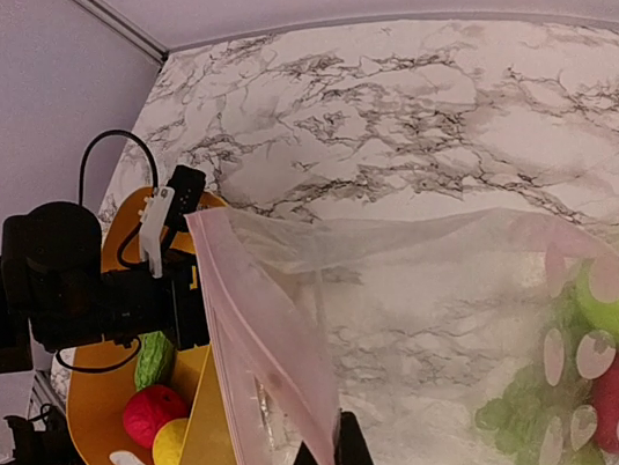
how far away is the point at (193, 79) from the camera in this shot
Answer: Looks like 637 millimetres.
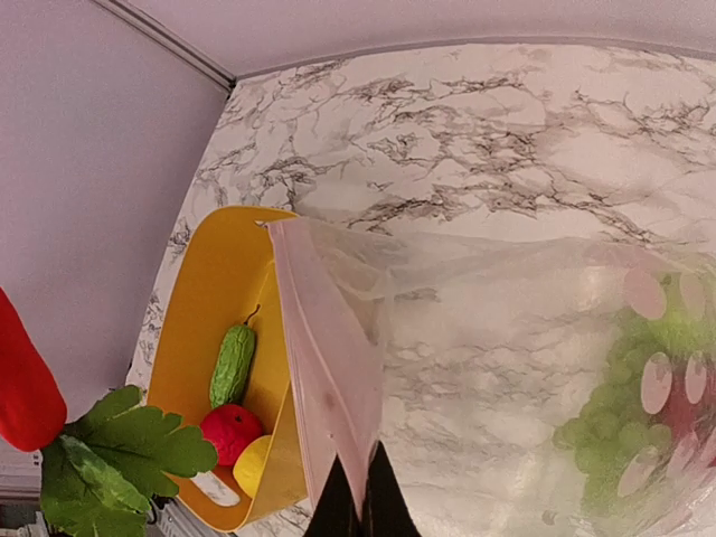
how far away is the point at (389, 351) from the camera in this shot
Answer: Looks like 373 millimetres.
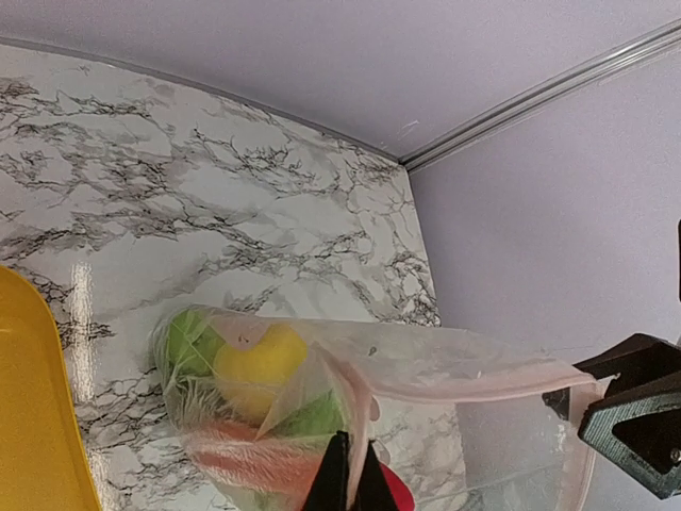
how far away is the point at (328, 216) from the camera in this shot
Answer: Looks like 528 millimetres.
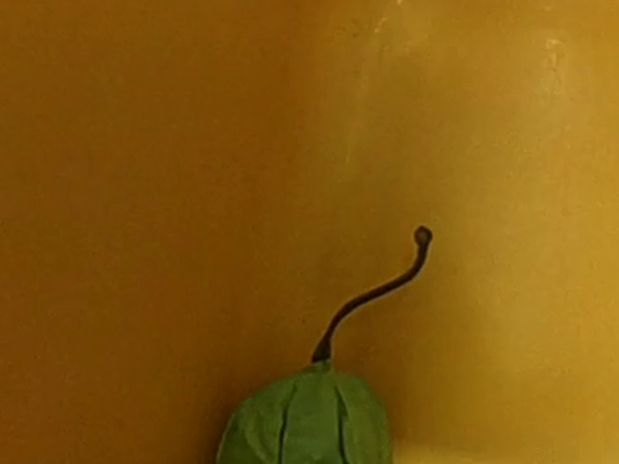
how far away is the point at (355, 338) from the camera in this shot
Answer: Looks like 139 millimetres.
